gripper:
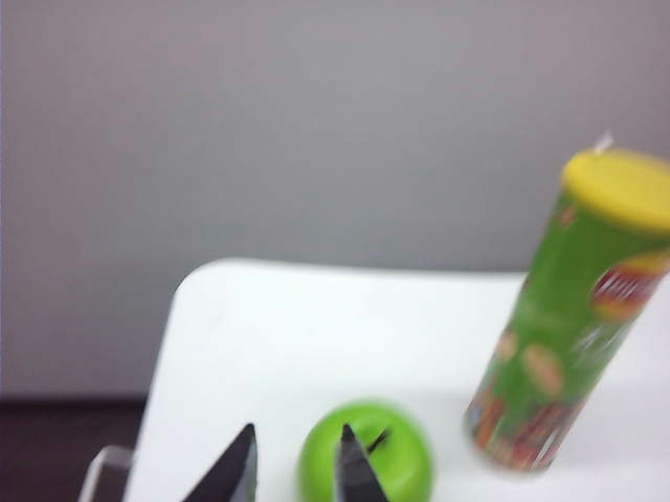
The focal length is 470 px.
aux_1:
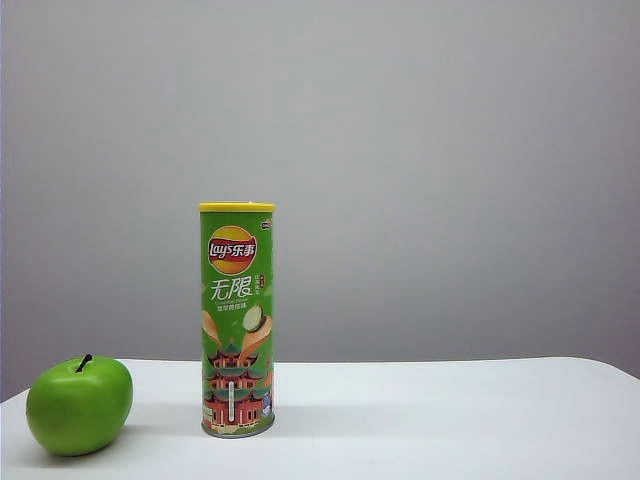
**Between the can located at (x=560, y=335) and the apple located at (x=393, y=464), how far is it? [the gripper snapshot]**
I get 116 millimetres.

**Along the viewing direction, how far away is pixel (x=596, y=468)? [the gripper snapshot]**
I'd say 336 millimetres.

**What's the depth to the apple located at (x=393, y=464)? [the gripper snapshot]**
Roughly 251 millimetres.

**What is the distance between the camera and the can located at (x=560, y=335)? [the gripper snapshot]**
Roughly 265 millimetres from the viewpoint.

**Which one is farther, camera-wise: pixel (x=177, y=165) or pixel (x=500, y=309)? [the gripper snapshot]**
That would be pixel (x=177, y=165).

